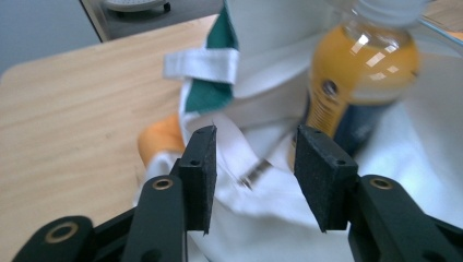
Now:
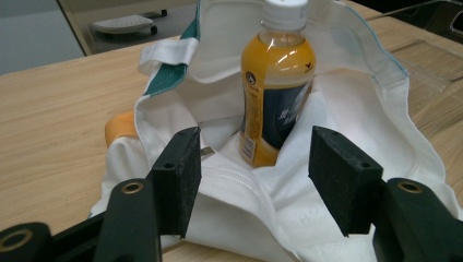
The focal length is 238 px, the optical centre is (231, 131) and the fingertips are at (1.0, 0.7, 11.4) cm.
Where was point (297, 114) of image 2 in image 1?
[372, 130]
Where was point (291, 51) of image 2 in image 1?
[390, 54]
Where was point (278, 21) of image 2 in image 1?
[379, 10]
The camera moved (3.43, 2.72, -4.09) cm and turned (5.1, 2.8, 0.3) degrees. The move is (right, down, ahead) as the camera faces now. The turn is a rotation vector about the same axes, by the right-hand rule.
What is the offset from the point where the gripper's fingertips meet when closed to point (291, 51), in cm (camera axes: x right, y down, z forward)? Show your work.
Same point in image 1: (390, 54)
Lens distortion: small
Without the rotation = (390, 54) rotated by (-5.1, -2.8, -0.3) degrees = (370, 78)
Parallax in x = 370 - 291 = 79 px
Pixels from centre = 370 - 231 = 139 px
Depth = (focal length * move right - pixels from centre * move ahead) / parallax = (238 * 3.43 - 139 * (-4.09)) / 79 = (816.34 - (-568.51)) / 79 = 1384.85 / 79 = 17.5 cm
Right of the camera = (x - centre x) * depth / focal length = (291 - 231) * 17.5 / 238 = 4.4 cm
Down from the camera = (y - centre y) * depth / focal length = (51 - 131) * 17.5 / 238 = -5.9 cm
From the fingertips = (right, down, depth) - fingertips = (4.4, -5.9, 17.5) - (1.0, 0.7, 11.4) = (3.4, -6.6, 6.1) cm
Would the fingertips close on that exact spot? no
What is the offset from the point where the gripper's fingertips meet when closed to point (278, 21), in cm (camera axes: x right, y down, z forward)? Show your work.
Same point in image 1: (379, 10)
Lens distortion: small
Without the rotation = (379, 10) rotated by (-5.1, -2.8, -0.3) degrees = (357, 38)
Parallax in x = 357 - 278 = 79 px
Pixels from centre = 357 - 231 = 126 px
Depth = (focal length * move right - pixels from centre * move ahead) / parallax = (238 * 3.43 - 126 * (-4.09)) / 79 = (816.34 - (-515.34)) / 79 = 1331.68 / 79 = 16.9 cm
Right of the camera = (x - centre x) * depth / focal length = (278 - 231) * 16.9 / 238 = 3.3 cm
Down from the camera = (y - centre y) * depth / focal length = (21 - 131) * 16.9 / 238 = -7.8 cm
From the fingertips = (right, down, depth) - fingertips = (3.3, -7.8, 16.9) - (1.0, 0.7, 11.4) = (2.3, -8.5, 5.5) cm
Would the fingertips close on that exact spot? no
